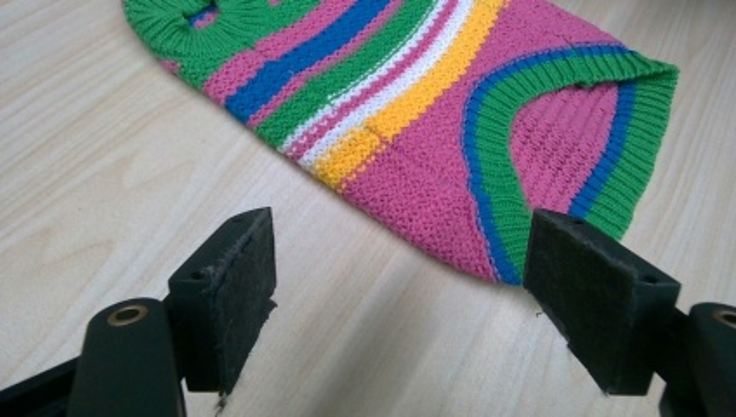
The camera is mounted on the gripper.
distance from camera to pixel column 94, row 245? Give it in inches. 5.4 in.
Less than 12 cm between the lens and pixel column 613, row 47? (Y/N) N.
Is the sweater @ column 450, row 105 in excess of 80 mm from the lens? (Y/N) Y.
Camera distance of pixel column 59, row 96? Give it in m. 0.162 m.
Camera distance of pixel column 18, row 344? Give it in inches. 4.8 in.
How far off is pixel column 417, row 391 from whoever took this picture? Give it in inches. 5.1 in.
